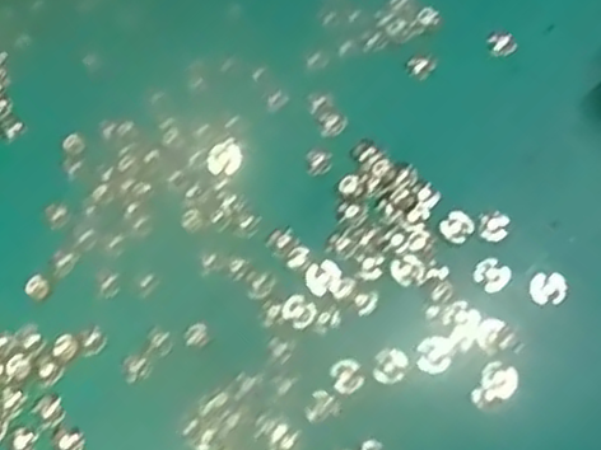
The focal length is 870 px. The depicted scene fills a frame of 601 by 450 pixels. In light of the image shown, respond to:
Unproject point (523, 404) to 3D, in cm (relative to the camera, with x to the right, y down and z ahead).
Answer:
(7.2, 5.8, 29.2)

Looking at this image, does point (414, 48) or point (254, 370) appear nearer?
point (254, 370)

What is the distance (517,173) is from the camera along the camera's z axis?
0.317 meters

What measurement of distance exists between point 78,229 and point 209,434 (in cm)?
8.4

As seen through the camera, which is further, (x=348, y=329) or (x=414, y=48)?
(x=414, y=48)

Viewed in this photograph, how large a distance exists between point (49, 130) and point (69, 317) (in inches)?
2.77

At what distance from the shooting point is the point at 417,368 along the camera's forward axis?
29.3 cm

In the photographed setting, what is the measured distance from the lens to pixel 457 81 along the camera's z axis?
326mm

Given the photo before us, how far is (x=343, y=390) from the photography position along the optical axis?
288mm

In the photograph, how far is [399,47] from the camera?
32.6 centimetres

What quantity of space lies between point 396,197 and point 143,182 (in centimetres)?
9.0

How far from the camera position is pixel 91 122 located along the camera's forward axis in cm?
31.1

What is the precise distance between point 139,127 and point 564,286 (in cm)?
15.8

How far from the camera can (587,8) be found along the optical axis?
2.179 feet

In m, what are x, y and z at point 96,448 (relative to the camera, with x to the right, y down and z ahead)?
(-0.066, 0.072, 0.278)

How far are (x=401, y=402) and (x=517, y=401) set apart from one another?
0.123 ft

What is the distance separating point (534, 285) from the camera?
1.001 feet

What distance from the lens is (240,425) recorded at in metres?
0.282

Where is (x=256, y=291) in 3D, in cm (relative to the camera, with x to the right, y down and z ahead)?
(-1.5, 2.3, 29.6)

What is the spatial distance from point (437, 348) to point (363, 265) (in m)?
0.037
